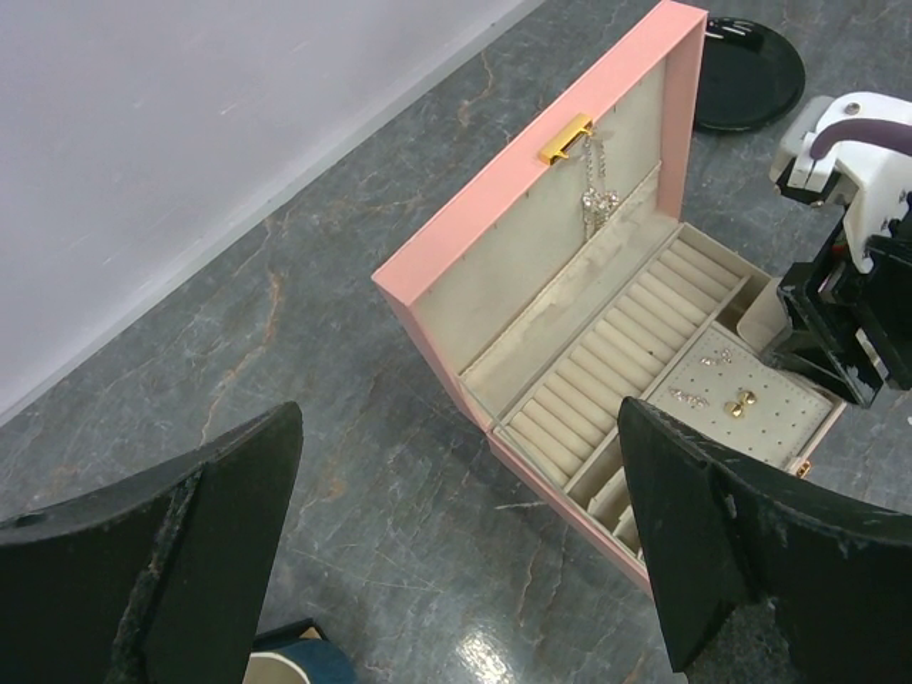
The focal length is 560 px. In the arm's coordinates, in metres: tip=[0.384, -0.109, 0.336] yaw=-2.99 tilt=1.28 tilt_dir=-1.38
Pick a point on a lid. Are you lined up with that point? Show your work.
Lid: pixel (482, 262)
Where the gripper would land, going straight down: (517, 523)
Gap right in the image ≈ -0.005 m
Gap up in the image ≈ 0.121 m
Image right, in the arm's axes = (cos(yaw), sin(yaw)) = (cos(-2.99), sin(-2.99)) = (-0.989, -0.151)
Image up, in the arm's axes = (-sin(yaw), cos(yaw)) = (0.151, -0.989)
Move = gap right × image right + gap up × image up = -0.005 × (-0.989, -0.151) + 0.121 × (0.151, -0.989) = (0.023, -0.119) m
Goal = tip + move = (0.384, -0.109) + (0.023, -0.119) = (0.407, -0.228) m
Length of the move = √(0.023² + (-0.119)²) = 0.121 m
Lined up (within 0.02 m)? 0.121 ≥ 0.02, so no
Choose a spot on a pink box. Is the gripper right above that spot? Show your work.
Pink box: pixel (549, 309)
Where the gripper would land, going straight down: (517, 523)
Gap right in the image ≈ 0.033 m
Gap up in the image ≈ 0.131 m
Image right, in the arm's axes = (cos(yaw), sin(yaw)) = (cos(-2.99), sin(-2.99)) = (-0.989, -0.151)
Image up, in the arm's axes = (-sin(yaw), cos(yaw)) = (0.151, -0.989)
Move = gap right × image right + gap up × image up = 0.033 × (-0.989, -0.151) + 0.131 × (0.151, -0.989) = (-0.013, -0.135) m
Goal = tip + move = (0.384, -0.109) + (-0.013, -0.135) = (0.371, -0.244) m
Length of the move = √((-0.013)² + (-0.135)²) = 0.136 m
Lined up (within 0.02 m)? 0.136 ≥ 0.02, so no
